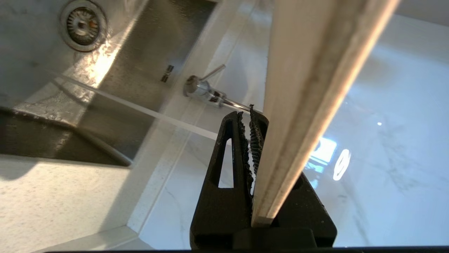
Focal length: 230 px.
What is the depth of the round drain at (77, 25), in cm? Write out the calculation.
True span ≈ 10.7 cm
Opposite edges: (61, 27), (106, 23)
Span in pixels = √((106 − 61)² + (27 − 23)²) = 45 px
Distance = focal length × true span / span in pixels = 230 × 10.7 / 45 = 54.7 cm
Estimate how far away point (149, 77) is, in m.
0.59
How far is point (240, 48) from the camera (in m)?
0.71
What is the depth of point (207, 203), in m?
0.08
